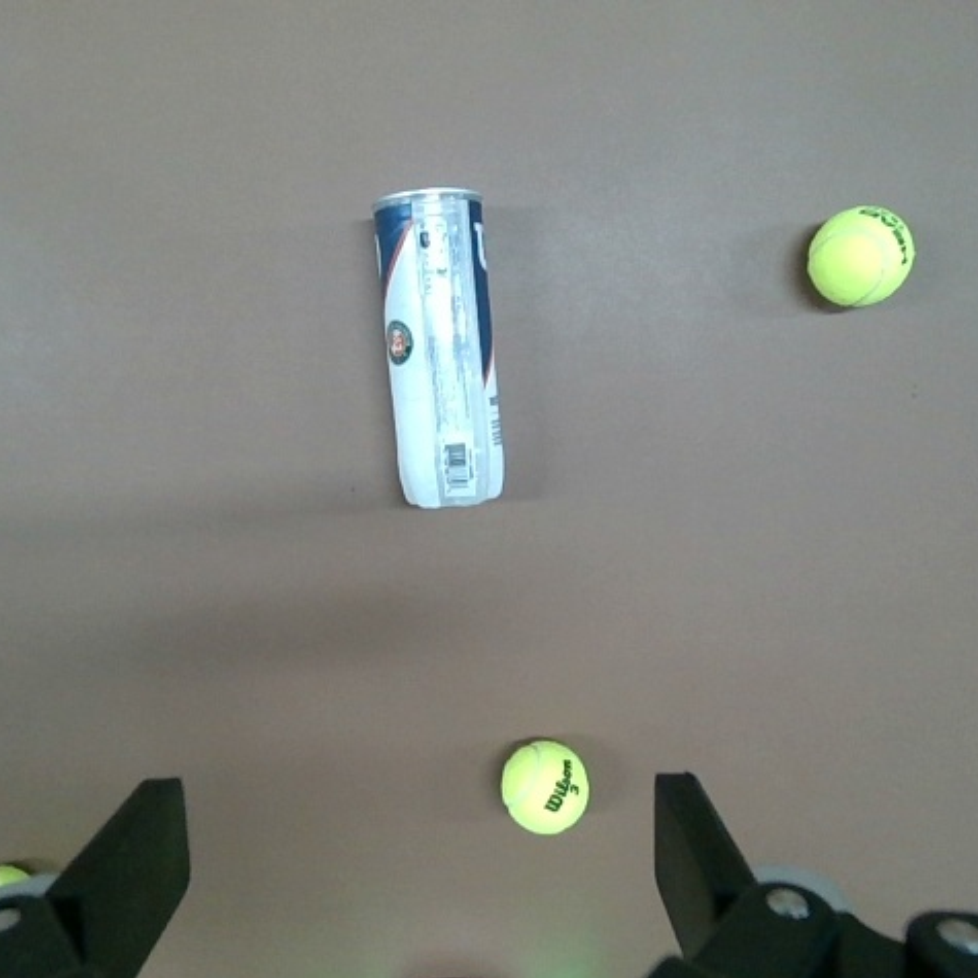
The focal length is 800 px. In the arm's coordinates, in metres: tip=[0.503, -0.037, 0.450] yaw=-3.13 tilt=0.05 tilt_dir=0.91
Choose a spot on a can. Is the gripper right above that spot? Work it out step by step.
Can: at (431, 227)
Where the gripper would land: (470, 498)
Error right in the image: about -0.022 m
Error up in the image: about 0.176 m
Image right, in the arm's axes = (cos(yaw), sin(yaw)) = (cos(-3.13), sin(-3.13)) = (-1.000, -0.012)
Image up, in the arm's axes = (-sin(yaw), cos(yaw)) = (0.012, -1.000)
Move = error right * image right + error up * image up = -0.022 * (-1.000, -0.012) + 0.176 * (0.012, -1.000) = (0.024, -0.176) m
New position = tip + move = (0.503, -0.037) + (0.024, -0.176) = (0.527, -0.213) m
Distance to move = sqrt(0.024^2 + (-0.176)^2) = 0.178 m
Lined up (within 0.02 m)? 0.178 >= 0.02, so no
